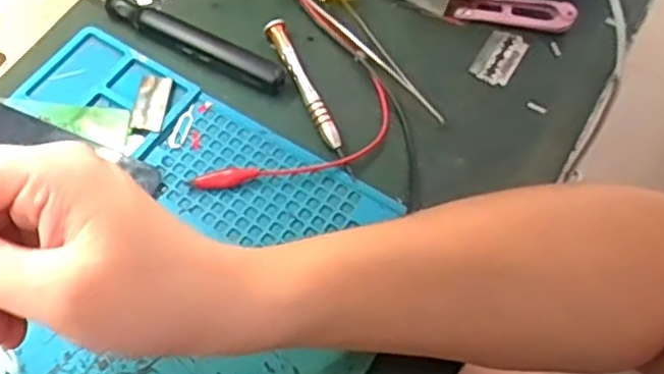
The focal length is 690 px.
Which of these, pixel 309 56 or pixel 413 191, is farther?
pixel 309 56

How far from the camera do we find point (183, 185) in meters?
0.370

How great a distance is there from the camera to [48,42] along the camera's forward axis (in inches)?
16.00

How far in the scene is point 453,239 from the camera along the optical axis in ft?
0.977

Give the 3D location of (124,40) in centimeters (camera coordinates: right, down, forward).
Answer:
(-12.8, -9.1, 41.0)

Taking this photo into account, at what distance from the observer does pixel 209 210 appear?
1.202ft

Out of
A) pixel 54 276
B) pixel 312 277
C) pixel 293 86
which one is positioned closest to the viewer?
pixel 54 276

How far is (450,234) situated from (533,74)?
189 mm

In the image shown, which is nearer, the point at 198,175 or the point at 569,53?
the point at 198,175

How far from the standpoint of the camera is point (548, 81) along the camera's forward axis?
450mm

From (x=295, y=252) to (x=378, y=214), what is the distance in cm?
11.1

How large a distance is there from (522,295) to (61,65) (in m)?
0.282

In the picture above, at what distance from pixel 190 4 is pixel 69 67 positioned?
0.305 ft

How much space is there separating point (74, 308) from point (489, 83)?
1.013ft

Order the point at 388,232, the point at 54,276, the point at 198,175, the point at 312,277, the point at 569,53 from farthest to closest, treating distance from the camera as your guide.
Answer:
the point at 569,53 > the point at 198,175 > the point at 388,232 > the point at 312,277 > the point at 54,276

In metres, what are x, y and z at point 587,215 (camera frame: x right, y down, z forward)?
(0.105, 0.012, 0.323)

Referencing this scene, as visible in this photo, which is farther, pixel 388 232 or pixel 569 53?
pixel 569 53

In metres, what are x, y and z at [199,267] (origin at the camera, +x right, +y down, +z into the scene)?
(-0.046, 0.028, 0.235)

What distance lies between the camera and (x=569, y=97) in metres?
0.445

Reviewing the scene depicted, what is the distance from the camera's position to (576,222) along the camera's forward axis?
32.0cm

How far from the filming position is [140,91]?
1.290 feet

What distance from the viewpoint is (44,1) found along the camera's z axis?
42.8 centimetres

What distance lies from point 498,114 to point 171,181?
0.195 m
